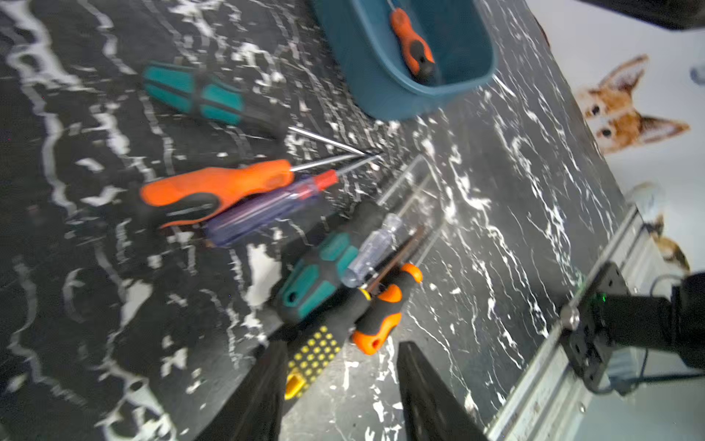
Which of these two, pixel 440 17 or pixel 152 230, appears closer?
pixel 152 230

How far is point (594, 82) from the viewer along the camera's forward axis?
0.476 meters

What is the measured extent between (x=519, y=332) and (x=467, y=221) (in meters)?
0.132

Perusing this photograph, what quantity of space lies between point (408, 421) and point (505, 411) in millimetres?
242

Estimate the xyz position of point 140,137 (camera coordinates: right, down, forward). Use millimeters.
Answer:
(-137, -49, 165)

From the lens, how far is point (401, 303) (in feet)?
0.655

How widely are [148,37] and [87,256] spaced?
14.9 centimetres

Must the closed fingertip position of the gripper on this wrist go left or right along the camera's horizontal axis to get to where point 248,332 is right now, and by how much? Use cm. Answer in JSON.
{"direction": "left", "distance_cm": 6.6}

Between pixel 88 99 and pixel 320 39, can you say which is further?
pixel 320 39

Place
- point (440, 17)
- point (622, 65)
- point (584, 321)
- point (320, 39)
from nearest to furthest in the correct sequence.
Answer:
point (320, 39)
point (440, 17)
point (584, 321)
point (622, 65)

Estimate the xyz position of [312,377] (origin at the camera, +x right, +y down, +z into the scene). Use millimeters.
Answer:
(-20, 95, 155)

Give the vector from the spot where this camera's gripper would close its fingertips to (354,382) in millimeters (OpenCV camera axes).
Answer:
(7, 70, 96)

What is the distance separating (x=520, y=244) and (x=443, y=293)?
14.7 cm

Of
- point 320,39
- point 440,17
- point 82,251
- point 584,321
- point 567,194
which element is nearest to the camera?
point 82,251

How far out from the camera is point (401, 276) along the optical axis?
0.699ft

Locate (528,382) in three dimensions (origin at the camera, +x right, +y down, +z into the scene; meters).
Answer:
(0.202, 0.170, 0.270)

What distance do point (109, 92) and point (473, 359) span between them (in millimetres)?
361

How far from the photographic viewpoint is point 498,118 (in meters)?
0.353

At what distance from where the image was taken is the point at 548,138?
40.1 centimetres

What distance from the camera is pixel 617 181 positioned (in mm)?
486

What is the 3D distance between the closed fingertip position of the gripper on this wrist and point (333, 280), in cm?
7.5

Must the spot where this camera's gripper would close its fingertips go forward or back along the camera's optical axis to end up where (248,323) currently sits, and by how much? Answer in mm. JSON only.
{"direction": "forward", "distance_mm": 75}

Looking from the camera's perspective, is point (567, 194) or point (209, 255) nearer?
point (209, 255)

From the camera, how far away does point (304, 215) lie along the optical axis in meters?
0.203

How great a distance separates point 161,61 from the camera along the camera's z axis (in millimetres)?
181

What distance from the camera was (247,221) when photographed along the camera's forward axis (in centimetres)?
16.8

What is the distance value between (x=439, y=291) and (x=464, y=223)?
0.082 meters
